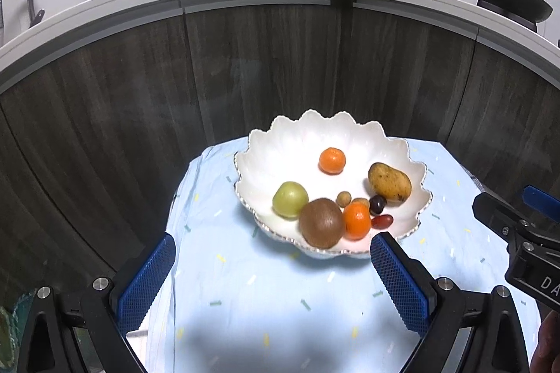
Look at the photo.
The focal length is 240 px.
Okay, the white scalloped bowl at 285,153 versus the light blue cloth at 252,323: which one's closer to the camera?
A: the light blue cloth
B: the white scalloped bowl
A

Ignore everything else; how wide is the tangerine at 332,160?
A: 0.043 m
B: 0.085 m
A

Please identify which of the tangerine at 332,160 and the brown kiwi at 321,221 is nearest the camera.
A: the tangerine
B: the brown kiwi
B

How far away does the green fruit at 289,200 sit from the point where this was shot?
A: 0.197 m
B: 0.301 m
B

